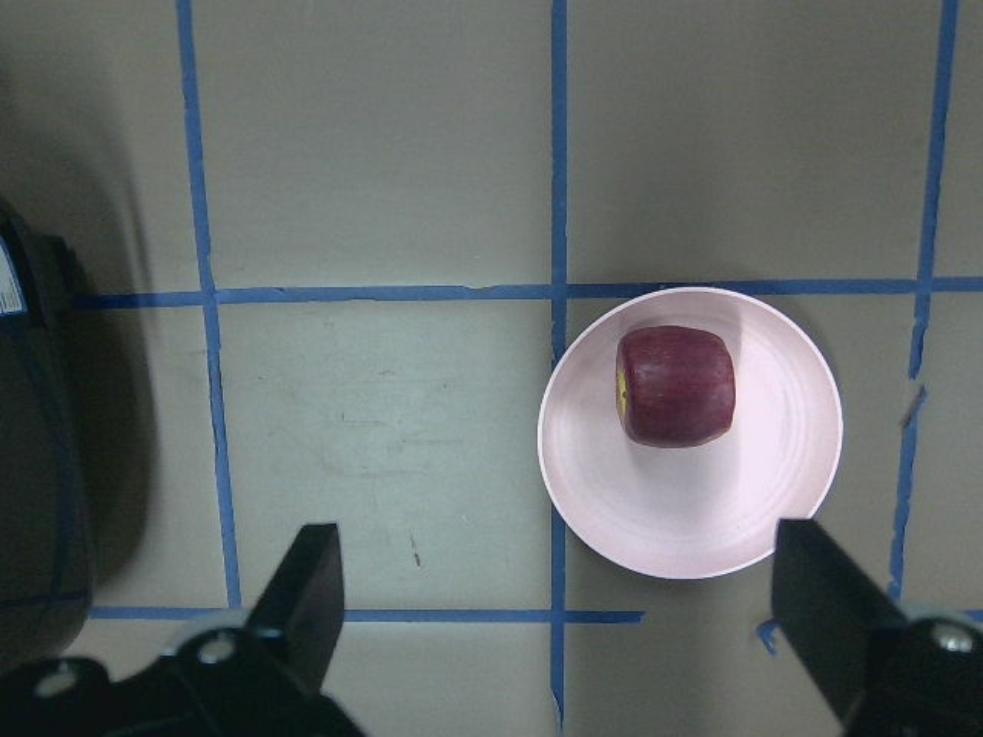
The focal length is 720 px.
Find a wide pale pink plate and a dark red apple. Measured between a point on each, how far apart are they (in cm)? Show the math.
Wide pale pink plate: at (691, 513), depth ~ 50.5 cm
Dark red apple: at (678, 395), depth ~ 41.2 cm
Difference across the image ~ 9.3 cm
Depth difference = 50.5 - 41.2 = 9.3 cm
Distance = sqrt(difference across the image**2 + depth difference**2) = sqrt(9.3**2 + 9.3**2) = 13.2 cm
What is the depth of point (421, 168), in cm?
47.1
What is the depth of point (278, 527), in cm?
52.3
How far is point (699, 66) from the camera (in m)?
0.452
